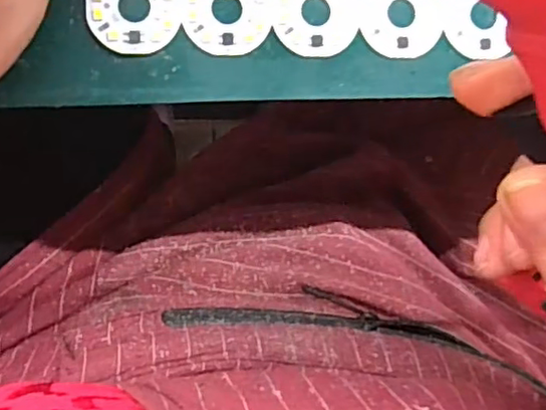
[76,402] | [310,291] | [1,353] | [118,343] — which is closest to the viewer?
[76,402]

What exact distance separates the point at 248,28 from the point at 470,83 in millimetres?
73

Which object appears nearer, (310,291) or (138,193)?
(310,291)

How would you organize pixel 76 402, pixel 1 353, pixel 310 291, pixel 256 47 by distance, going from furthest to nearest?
pixel 310 291, pixel 1 353, pixel 256 47, pixel 76 402

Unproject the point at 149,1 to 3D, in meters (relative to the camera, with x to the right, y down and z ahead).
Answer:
(-0.041, -0.067, 0.196)

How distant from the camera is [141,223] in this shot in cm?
30.3

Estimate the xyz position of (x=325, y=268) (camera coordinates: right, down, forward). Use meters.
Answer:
(0.024, 0.030, 0.292)

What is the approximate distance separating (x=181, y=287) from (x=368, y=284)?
0.289ft

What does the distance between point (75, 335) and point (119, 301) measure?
2.3 centimetres

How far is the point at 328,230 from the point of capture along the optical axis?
0.296m

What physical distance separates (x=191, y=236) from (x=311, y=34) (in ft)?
0.388

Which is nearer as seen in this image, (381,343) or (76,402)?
(76,402)

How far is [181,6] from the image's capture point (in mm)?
198

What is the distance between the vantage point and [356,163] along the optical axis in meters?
0.357

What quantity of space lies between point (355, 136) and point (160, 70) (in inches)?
7.75

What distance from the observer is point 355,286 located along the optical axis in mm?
288

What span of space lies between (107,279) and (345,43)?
0.146 m

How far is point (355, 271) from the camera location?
295 millimetres

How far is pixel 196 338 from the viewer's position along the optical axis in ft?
0.746

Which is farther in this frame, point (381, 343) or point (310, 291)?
point (310, 291)

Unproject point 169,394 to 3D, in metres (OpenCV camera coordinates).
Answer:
(-0.032, 0.056, 0.183)

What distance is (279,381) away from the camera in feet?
0.653

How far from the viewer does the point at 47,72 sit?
0.627 feet
